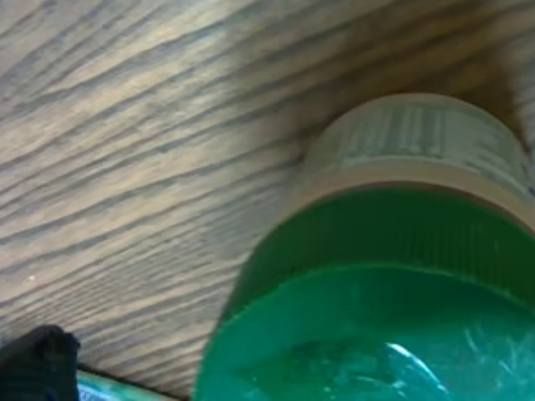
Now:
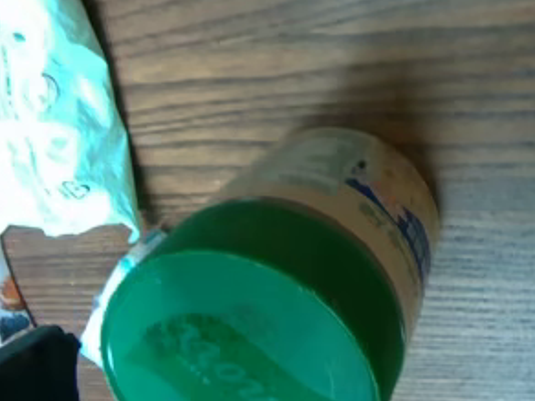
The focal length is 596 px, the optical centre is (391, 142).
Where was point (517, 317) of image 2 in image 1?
hidden
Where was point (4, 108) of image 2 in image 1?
out of view
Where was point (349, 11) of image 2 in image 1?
[72, 58]
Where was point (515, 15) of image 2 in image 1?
[234, 2]
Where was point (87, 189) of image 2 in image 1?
out of view
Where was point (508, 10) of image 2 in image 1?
out of view
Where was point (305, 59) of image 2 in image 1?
[54, 122]
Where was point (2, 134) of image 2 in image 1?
out of view
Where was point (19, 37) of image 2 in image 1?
out of view
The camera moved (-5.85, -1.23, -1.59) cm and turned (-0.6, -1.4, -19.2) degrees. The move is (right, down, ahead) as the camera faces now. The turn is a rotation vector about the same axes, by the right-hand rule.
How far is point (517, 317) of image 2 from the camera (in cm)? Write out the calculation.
In image 1: hidden, so can't triangulate
Depth ≈ 20.3 cm
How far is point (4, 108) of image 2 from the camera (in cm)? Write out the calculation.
In image 1: out of view, so can't triangulate
Depth ≈ 19.0 cm
